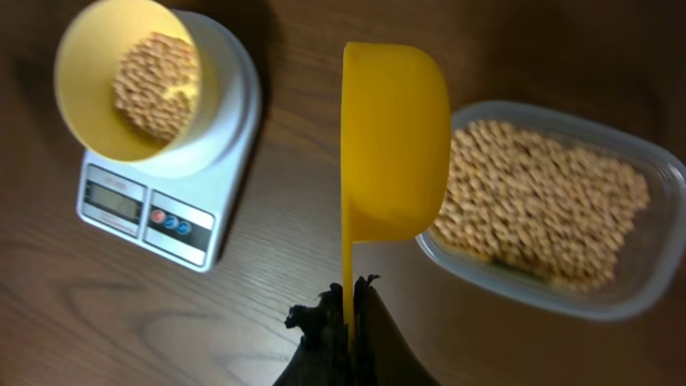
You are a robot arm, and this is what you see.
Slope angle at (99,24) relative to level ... 70 degrees
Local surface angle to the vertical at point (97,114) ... 21 degrees
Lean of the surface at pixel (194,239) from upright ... 83 degrees
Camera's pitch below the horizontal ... 80 degrees
